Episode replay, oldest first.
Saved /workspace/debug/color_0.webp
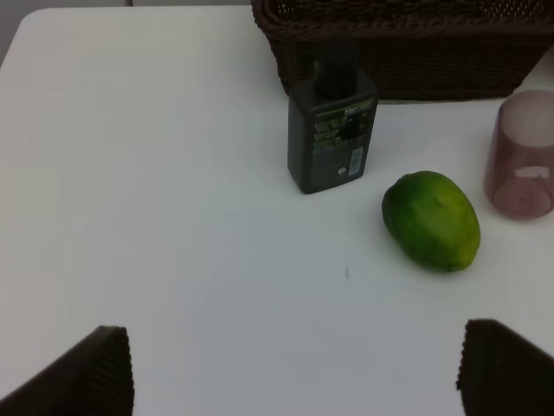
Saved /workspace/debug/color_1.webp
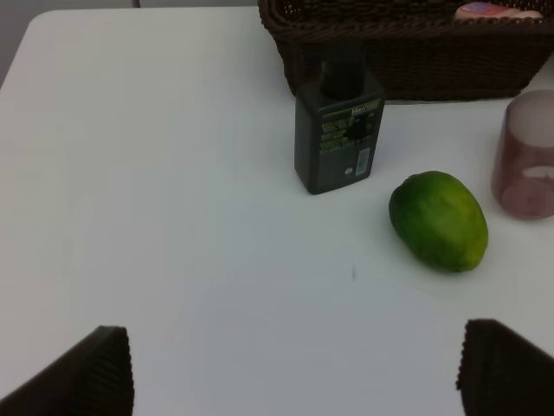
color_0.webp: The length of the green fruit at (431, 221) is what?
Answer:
~2.8 inches
